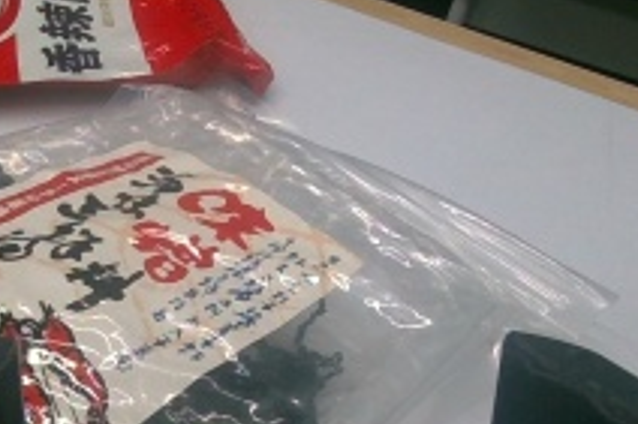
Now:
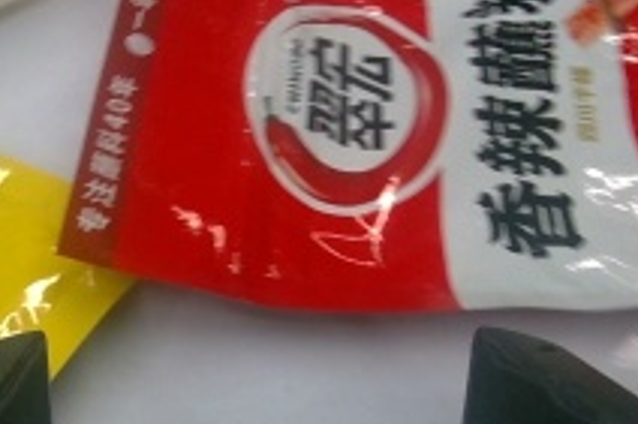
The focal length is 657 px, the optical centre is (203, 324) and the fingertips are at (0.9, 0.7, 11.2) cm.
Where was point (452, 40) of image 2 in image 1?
out of view
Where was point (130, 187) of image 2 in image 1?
out of view
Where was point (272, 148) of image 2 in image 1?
out of view
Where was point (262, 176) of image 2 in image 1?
out of view
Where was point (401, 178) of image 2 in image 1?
out of view
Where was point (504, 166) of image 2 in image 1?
[57, 35]
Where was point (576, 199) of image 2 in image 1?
[102, 52]
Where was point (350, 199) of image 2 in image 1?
out of view
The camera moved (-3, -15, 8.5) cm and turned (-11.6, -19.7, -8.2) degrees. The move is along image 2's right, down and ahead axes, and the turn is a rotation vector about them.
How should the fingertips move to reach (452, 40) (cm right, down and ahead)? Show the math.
In image 1: out of view, so can't triangulate
Depth by eye ≈ 20.8 cm
Right of the camera ≈ 8.0 cm
Down from the camera ≈ -9.1 cm
Offset = (right, down, depth) - fingertips = (8.0, -9.1, 20.8) - (0.9, 0.7, 11.2) = (7.1, -9.8, 9.6) cm
Between the fingers? no
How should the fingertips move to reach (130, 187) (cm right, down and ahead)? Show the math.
In image 1: out of view, so can't triangulate
Depth by eye ≈ 17.1 cm
Right of the camera = (x - centre x) · depth / focal length = (130 - 203) · 17.1 / 657 = -1.9 cm
Down from the camera = (y - centre y) · depth / focal length = (187 - 324) · 17.1 / 657 = -3.6 cm
Offset = (right, down, depth) - fingertips = (-1.9, -3.6, 17.1) - (0.9, 0.7, 11.2) = (-2.8, -4.3, 5.9) cm
Between the fingers? no
